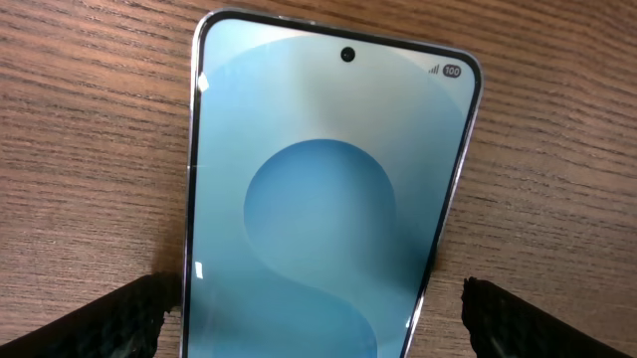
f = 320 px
How far from the camera would you say the point at <614, 191> is?
(A) 10.4 cm
(B) 7.0 cm
(C) 15.6 cm
(D) 23.4 cm
Answer: (A)
How far from the camera would you say the point at <458, 105> is?
(A) 15.0 cm
(B) 5.2 cm
(C) 3.0 cm
(D) 8.8 cm
Answer: (D)
How far from the camera would you say the point at <377, 203> is?
(A) 18.5 cm
(B) 9.3 cm
(C) 74.4 cm
(D) 37.1 cm
Answer: (B)
